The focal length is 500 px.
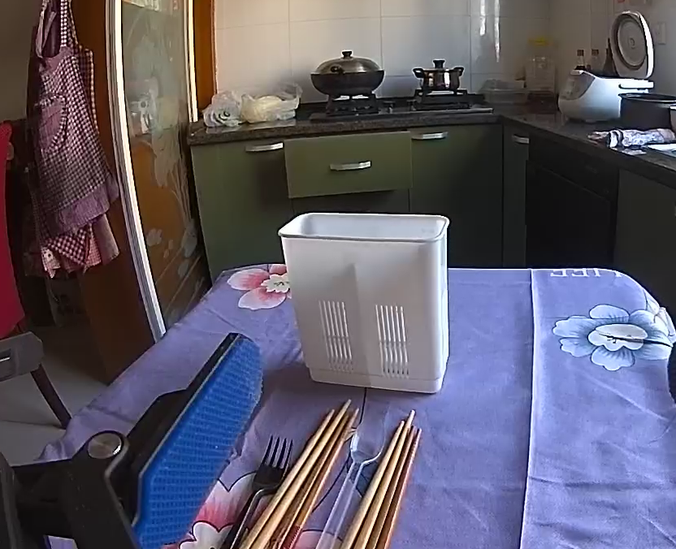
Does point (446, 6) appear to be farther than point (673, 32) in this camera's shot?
Yes

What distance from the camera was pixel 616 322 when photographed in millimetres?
507

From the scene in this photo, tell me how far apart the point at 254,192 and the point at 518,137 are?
3.393 ft

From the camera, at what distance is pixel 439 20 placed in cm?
220.2

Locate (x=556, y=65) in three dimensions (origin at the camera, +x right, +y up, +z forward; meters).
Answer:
(1.069, 1.047, 2.178)

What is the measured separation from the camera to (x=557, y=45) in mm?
2130

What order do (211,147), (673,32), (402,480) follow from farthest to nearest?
(211,147)
(673,32)
(402,480)

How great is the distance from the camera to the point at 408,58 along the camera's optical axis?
2.272m

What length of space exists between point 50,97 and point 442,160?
56.60 inches

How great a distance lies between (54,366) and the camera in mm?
1867

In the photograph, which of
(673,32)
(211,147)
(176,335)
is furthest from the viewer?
(211,147)

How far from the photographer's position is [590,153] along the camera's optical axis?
1.159 m

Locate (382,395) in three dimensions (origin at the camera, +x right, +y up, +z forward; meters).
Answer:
(0.038, -0.114, 0.462)

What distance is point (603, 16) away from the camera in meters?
1.739

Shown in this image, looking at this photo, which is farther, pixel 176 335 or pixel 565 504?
pixel 176 335

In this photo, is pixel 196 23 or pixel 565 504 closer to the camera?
pixel 565 504

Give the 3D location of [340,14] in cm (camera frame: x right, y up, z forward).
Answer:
(-3.3, 123.5, 218.5)

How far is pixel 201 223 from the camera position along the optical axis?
2.014m

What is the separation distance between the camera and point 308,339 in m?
0.474

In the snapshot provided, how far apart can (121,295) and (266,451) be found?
129.1cm

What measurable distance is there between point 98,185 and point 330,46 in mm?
1397

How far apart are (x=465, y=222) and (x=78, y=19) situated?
5.383 feet

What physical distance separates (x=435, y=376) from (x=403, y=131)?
1478 millimetres
